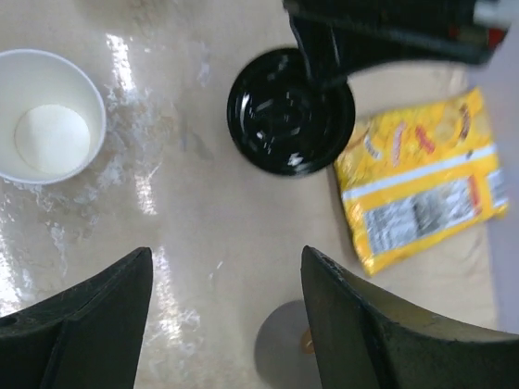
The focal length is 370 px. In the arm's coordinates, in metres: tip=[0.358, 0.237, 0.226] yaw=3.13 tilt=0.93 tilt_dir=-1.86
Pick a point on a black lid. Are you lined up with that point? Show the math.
Black lid: at (289, 127)
Spot straight below the gripper: (152, 231)
Offset right in the image ≈ 0.081 m
Offset up in the image ≈ 0.080 m
Image right, in the arm's axes = (cos(yaw), sin(yaw)) = (cos(3.13), sin(3.13)) = (-1.000, 0.012)
Image up, in the arm's axes = (-sin(yaw), cos(yaw)) = (-0.012, -1.000)
Move = offset right * image right + offset up * image up = 0.081 * (-1.000, 0.012) + 0.080 * (-0.012, -1.000) = (-0.082, -0.079) m
Goal = tip + move = (0.358, 0.237) + (-0.082, -0.079) = (0.276, 0.158) m
Length of the move = sqrt((-0.082)^2 + (-0.079)^2) = 0.114 m
Lined up (within 0.02 m)? 0.114 >= 0.02, so no
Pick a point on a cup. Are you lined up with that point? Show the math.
Cup: at (30, 110)
Spot straight below the gripper: (152, 231)
Offset right in the image ≈ -0.106 m
Offset up in the image ≈ 0.107 m
Image right, in the arm's axes = (cos(yaw), sin(yaw)) = (cos(3.13), sin(3.13)) = (-1.000, 0.012)
Image up, in the arm's axes = (-sin(yaw), cos(yaw)) = (-0.012, -1.000)
Move = offset right * image right + offset up * image up = -0.106 * (-1.000, 0.012) + 0.107 * (-0.012, -1.000) = (0.105, -0.108) m
Goal = tip + move = (0.358, 0.237) + (0.105, -0.108) = (0.463, 0.129) m
Length of the move = sqrt(0.105^2 + (-0.108)^2) = 0.151 m
Lined up (within 0.02 m)? 0.151 >= 0.02, so no
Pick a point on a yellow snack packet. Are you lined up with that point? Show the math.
Yellow snack packet: at (419, 172)
Spot straight below the gripper: (152, 231)
Offset right in the image ≈ 0.294 m
Offset up in the image ≈ 0.064 m
Image right, in the arm's axes = (cos(yaw), sin(yaw)) = (cos(3.13), sin(3.13)) = (-1.000, 0.012)
Image up, in the arm's axes = (-sin(yaw), cos(yaw)) = (-0.012, -1.000)
Move = offset right * image right + offset up * image up = 0.294 * (-1.000, 0.012) + 0.064 * (-0.012, -1.000) = (-0.295, -0.060) m
Goal = tip + move = (0.358, 0.237) + (-0.295, -0.060) = (0.063, 0.177) m
Length of the move = sqrt((-0.295)^2 + (-0.060)^2) = 0.301 m
Lined up (within 0.02 m)? 0.301 >= 0.02, so no
